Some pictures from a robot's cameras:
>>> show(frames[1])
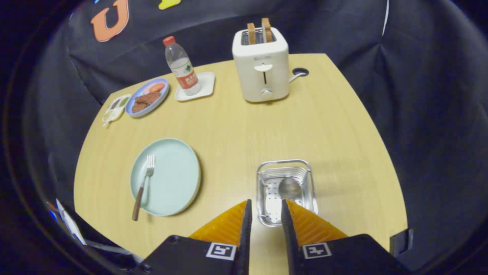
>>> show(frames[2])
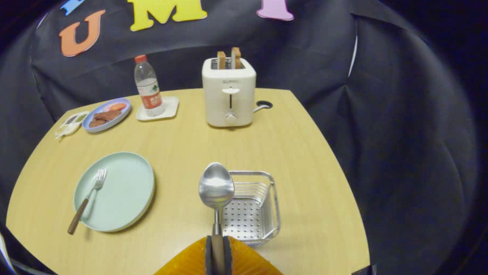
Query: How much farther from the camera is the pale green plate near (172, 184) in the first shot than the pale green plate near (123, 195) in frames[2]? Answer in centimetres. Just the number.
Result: 7.0
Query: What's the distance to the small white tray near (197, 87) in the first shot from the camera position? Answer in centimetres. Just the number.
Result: 50.3
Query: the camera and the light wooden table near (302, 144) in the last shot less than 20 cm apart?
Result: nope
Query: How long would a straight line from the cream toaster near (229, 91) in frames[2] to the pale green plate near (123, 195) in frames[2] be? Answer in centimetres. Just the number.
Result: 33.7
